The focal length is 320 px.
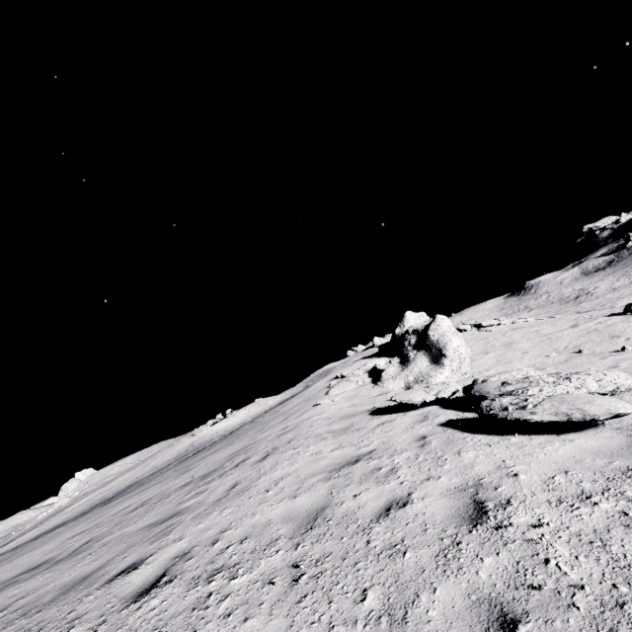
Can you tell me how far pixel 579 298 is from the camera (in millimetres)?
49312

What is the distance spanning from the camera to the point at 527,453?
434 cm

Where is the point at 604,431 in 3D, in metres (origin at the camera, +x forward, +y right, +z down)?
(4.50, 4.11, 1.64)

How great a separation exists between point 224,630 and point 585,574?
3.03 metres

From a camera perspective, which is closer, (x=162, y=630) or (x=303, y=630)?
(x=303, y=630)

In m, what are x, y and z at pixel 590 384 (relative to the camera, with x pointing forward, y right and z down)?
(5.83, 5.06, 1.27)

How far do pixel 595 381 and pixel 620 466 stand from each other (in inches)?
120

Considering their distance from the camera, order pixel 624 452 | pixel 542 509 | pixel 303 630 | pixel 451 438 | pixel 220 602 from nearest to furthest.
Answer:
pixel 303 630, pixel 542 509, pixel 220 602, pixel 624 452, pixel 451 438

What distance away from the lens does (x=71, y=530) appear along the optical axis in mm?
9586

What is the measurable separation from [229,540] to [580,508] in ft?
13.9

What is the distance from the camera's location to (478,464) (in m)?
4.36

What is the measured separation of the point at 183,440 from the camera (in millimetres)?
44656

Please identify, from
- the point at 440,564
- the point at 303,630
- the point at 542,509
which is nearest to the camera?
the point at 303,630

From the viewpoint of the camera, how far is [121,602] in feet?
13.0

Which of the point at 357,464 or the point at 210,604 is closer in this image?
the point at 210,604

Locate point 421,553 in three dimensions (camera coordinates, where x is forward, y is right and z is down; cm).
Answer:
(302, 101, 227)

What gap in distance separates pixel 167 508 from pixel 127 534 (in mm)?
893

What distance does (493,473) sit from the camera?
4.01 m

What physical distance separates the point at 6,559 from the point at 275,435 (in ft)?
31.9

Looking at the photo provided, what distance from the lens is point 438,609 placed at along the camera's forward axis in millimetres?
2361

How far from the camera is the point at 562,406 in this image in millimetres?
4684

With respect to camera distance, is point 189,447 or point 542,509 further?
point 189,447

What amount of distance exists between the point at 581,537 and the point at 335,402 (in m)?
10.0
